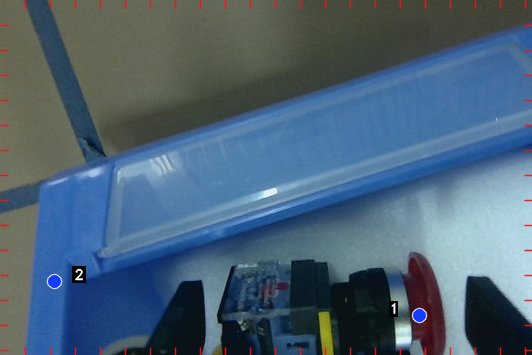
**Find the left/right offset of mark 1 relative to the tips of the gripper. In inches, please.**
right: 1.2 inches

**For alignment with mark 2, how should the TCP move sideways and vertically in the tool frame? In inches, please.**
left: 3.4 inches; up: 0.6 inches

